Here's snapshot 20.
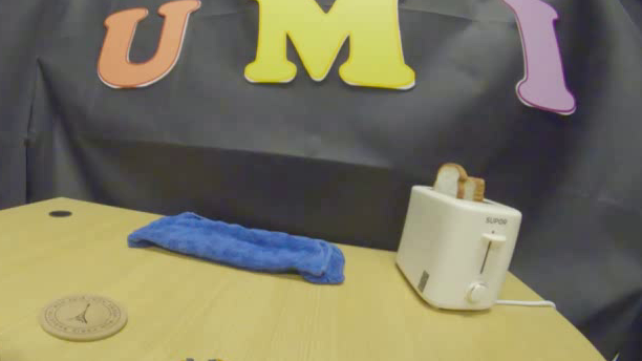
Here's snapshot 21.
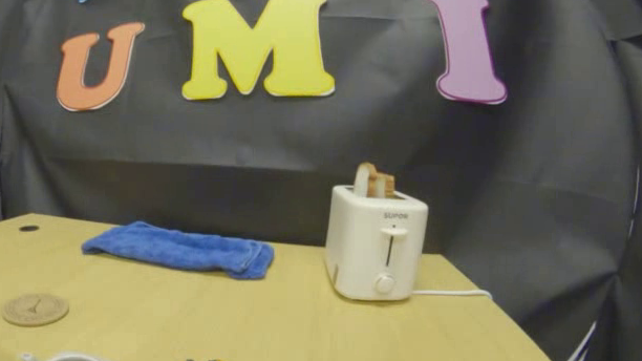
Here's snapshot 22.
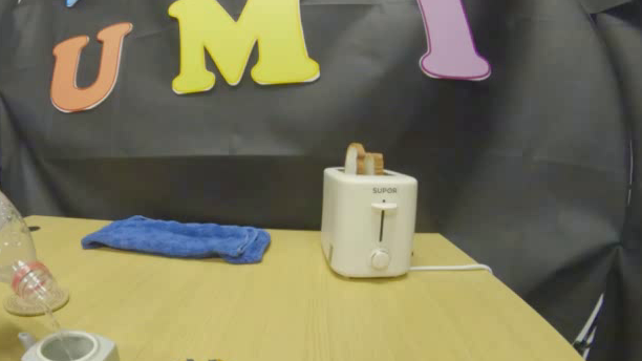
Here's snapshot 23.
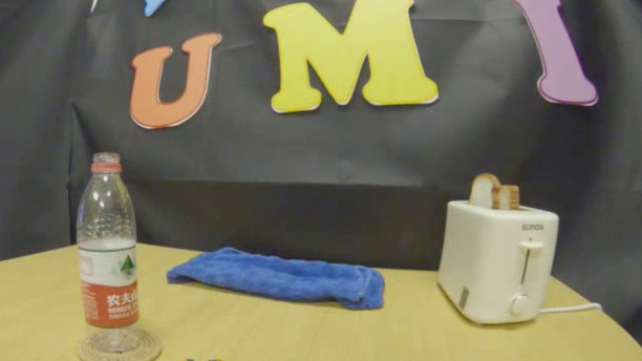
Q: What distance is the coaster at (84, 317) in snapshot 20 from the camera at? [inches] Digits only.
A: 10.2
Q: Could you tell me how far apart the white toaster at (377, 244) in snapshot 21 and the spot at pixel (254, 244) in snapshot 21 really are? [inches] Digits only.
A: 11.8
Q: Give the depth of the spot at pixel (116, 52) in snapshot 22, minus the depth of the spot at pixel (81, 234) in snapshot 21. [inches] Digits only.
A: 5.3
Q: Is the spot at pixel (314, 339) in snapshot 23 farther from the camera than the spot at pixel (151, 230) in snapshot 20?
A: no
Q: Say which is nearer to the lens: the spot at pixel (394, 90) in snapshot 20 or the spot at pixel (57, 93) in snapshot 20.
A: spot at pixel (394, 90) in snapshot 20
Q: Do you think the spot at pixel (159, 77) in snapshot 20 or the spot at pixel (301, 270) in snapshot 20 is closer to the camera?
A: spot at pixel (301, 270) in snapshot 20
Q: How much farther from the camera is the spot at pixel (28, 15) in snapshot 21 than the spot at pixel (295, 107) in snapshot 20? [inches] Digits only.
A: 5.5
